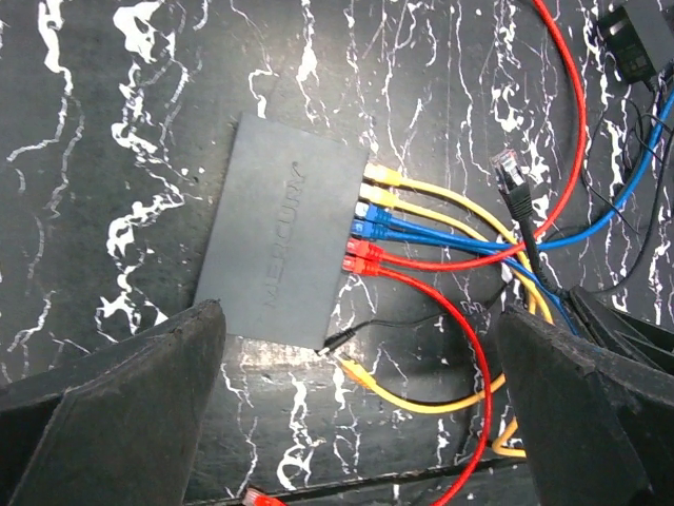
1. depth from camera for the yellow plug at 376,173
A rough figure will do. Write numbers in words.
Thirty-seven centimetres.
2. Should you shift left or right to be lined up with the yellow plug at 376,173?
Right.
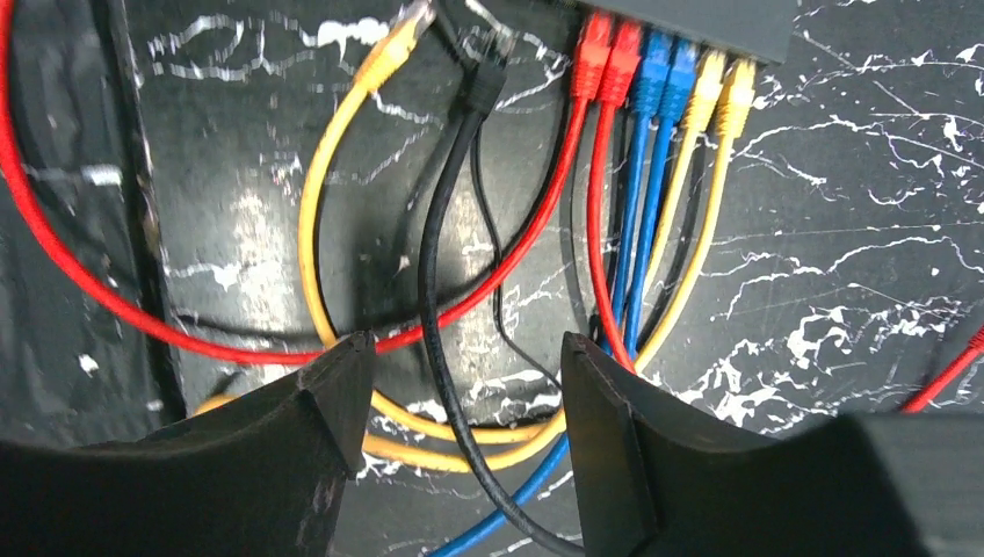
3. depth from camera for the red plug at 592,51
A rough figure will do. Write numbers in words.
Twenty-one centimetres.
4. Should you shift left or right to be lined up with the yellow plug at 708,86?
Right.
